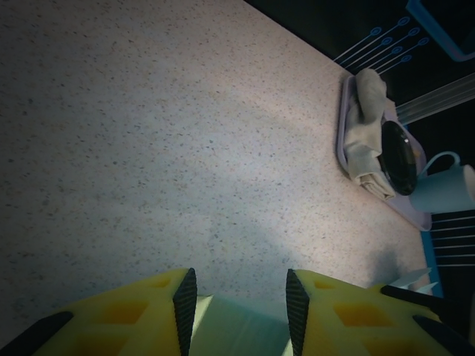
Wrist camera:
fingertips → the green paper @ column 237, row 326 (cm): 2.1
